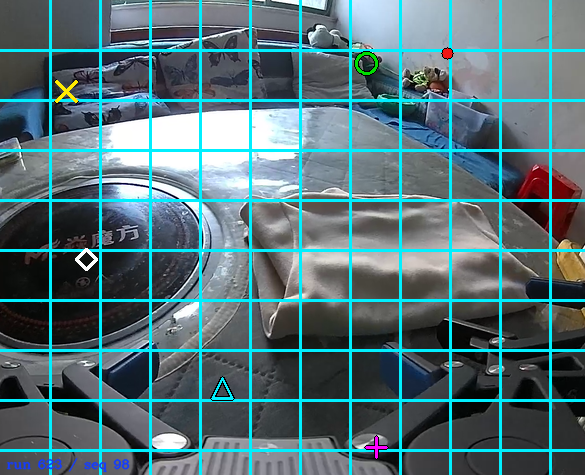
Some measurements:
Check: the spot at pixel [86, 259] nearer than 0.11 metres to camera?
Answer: no
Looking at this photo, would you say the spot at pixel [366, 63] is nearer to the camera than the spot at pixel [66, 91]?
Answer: no
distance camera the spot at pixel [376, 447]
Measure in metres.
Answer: about 0.06 metres
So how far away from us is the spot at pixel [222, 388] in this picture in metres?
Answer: about 0.18 metres
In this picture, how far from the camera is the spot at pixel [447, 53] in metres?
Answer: about 2.03 metres
